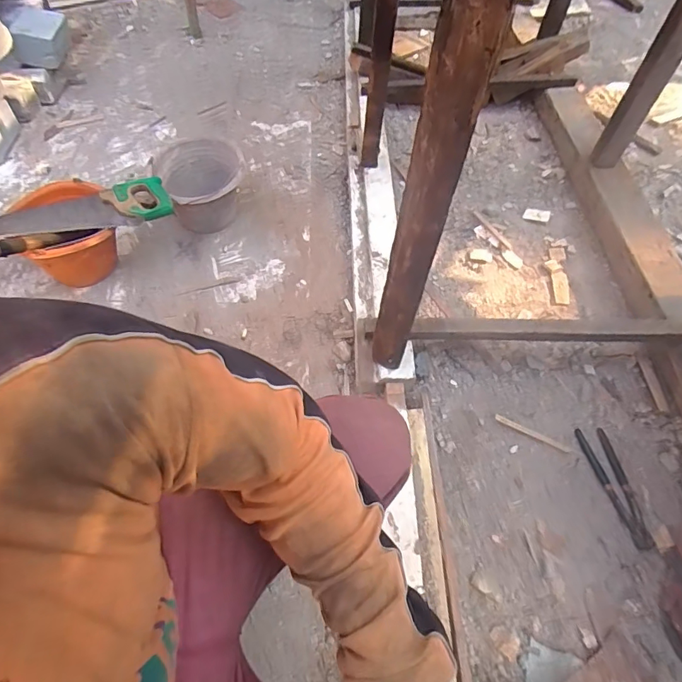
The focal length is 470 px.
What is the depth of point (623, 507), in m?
0.862
